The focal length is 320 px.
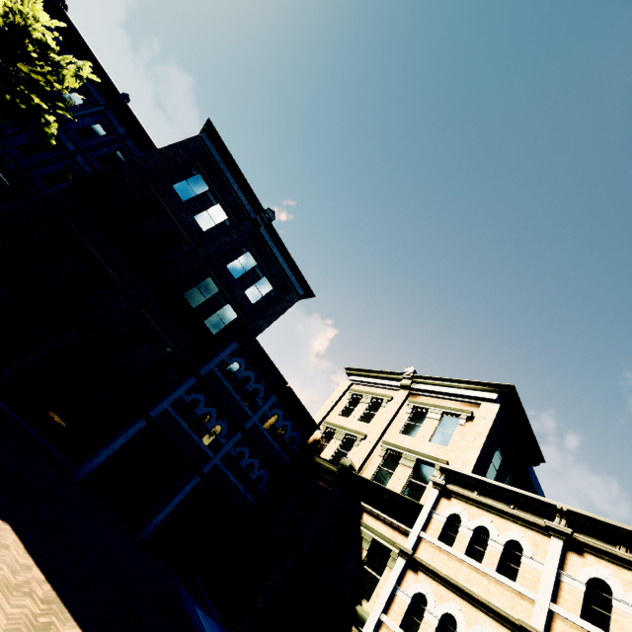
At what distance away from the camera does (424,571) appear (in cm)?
1059

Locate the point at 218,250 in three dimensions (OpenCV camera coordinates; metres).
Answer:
(-5.47, -3.69, 17.77)

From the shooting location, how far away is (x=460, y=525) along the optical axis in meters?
11.2

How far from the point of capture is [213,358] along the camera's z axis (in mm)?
16734

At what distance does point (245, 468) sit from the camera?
17625 mm

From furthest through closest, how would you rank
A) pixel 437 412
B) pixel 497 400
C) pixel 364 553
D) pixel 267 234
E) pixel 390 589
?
pixel 267 234 → pixel 437 412 → pixel 497 400 → pixel 364 553 → pixel 390 589

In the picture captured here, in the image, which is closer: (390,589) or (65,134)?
(390,589)

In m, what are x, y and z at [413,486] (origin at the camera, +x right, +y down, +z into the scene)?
(4.40, 7.70, 14.29)

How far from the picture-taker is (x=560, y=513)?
387 inches

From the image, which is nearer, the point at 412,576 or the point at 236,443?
the point at 412,576

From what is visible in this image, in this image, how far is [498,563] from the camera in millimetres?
9836

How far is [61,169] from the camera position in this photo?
1720 centimetres

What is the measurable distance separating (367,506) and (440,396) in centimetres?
698

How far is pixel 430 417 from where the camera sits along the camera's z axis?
16875 millimetres

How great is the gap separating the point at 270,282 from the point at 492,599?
55.8ft

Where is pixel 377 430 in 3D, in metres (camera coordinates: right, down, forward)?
(3.48, 6.43, 17.81)

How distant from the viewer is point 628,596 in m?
7.93

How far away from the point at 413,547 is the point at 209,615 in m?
9.15

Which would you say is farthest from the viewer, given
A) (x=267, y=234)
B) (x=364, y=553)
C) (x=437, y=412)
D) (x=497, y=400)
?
(x=267, y=234)

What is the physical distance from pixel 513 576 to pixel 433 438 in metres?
6.57

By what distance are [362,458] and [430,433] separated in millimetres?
3724

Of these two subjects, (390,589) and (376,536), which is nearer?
(390,589)

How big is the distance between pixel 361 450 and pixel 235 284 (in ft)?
38.4
